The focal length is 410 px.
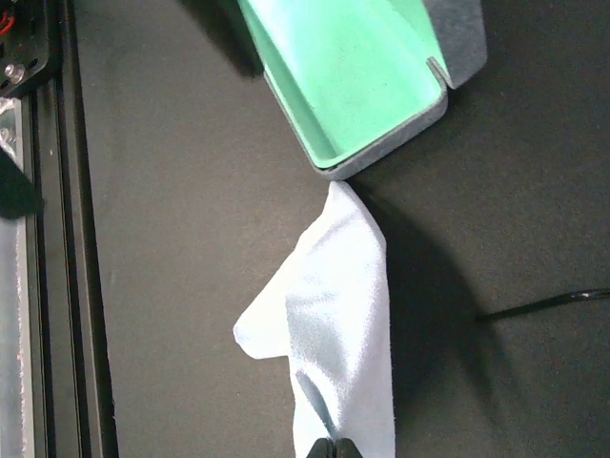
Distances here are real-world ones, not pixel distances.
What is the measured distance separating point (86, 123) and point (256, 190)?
0.158 m

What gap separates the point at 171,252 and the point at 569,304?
0.200m

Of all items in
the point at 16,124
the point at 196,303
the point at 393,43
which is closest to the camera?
the point at 393,43

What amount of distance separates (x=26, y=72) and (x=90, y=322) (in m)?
0.206

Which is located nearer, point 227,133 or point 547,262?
point 547,262

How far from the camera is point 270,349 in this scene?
0.644 ft

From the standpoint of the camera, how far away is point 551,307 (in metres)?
0.152

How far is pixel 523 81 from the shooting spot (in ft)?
0.562

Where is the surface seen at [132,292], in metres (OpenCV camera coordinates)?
(-0.101, 0.037, 0.249)

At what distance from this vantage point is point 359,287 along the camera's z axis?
5.51 inches

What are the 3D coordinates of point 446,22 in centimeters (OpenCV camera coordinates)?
(4.4, -6.4, 12.5)

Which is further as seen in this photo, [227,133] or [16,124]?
[16,124]

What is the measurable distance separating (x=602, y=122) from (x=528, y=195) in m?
0.039

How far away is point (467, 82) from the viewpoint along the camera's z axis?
182 mm

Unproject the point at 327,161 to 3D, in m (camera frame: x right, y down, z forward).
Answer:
(0.010, -0.030, 0.186)

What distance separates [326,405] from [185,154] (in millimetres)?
185

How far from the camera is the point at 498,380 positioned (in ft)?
0.511

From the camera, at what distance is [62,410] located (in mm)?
257

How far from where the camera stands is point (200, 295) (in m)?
0.227

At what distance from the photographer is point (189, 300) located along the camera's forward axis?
229 millimetres

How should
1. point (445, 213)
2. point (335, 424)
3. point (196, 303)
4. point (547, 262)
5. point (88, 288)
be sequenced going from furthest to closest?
point (88, 288)
point (196, 303)
point (445, 213)
point (547, 262)
point (335, 424)

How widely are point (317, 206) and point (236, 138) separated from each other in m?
0.067
